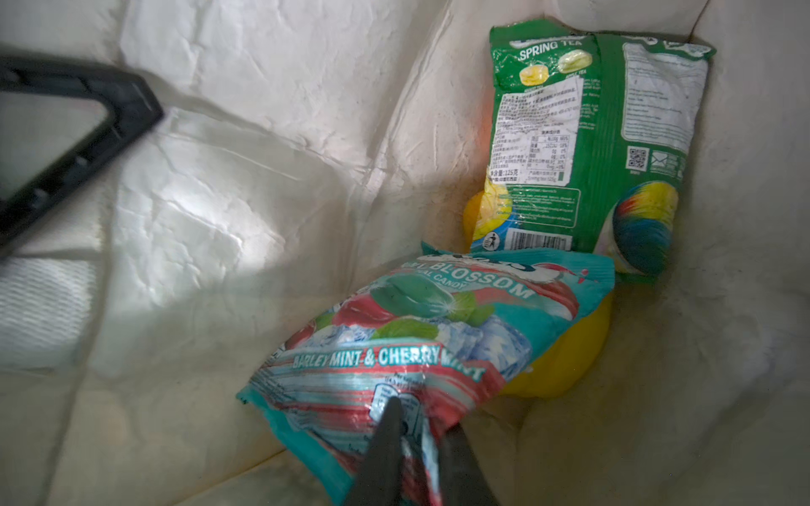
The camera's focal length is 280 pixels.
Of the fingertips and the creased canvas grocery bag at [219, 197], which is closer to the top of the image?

The creased canvas grocery bag at [219, 197]

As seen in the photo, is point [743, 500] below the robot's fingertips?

Yes

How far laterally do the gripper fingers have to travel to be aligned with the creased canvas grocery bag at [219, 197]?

8.5cm to the left

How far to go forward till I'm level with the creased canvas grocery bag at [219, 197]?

Around 6.1cm

